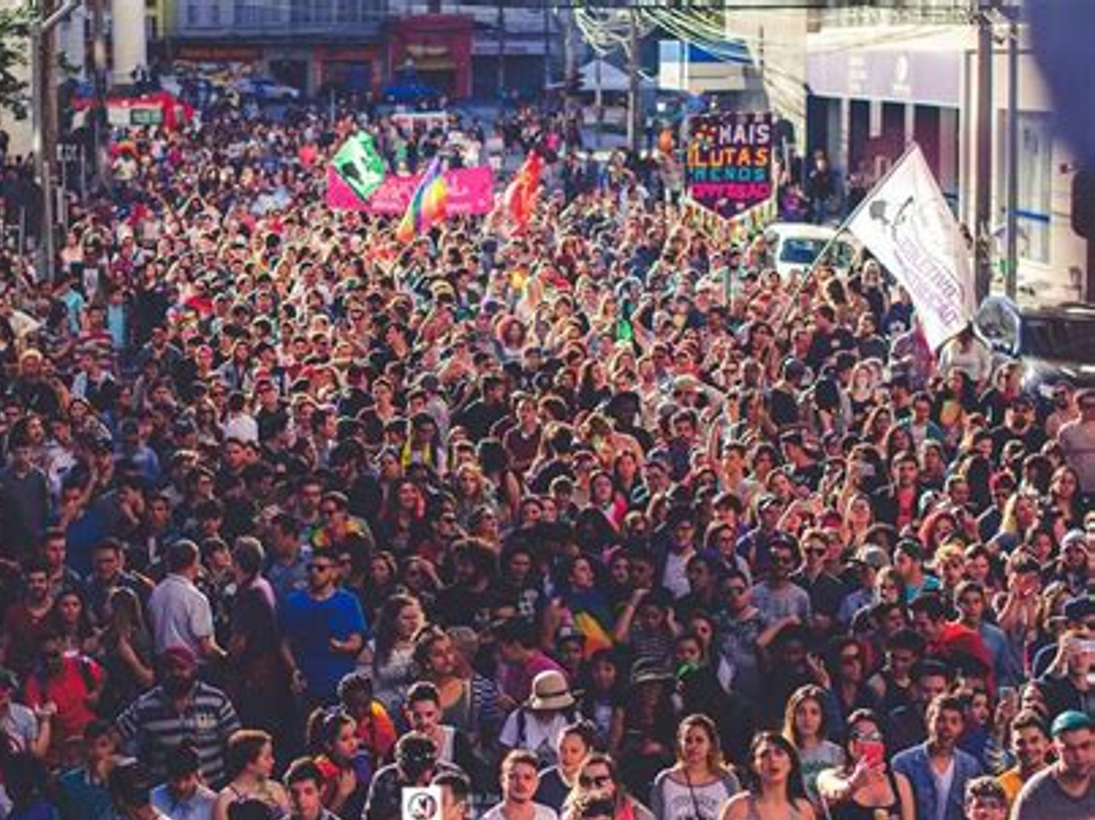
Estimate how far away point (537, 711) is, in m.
11.266
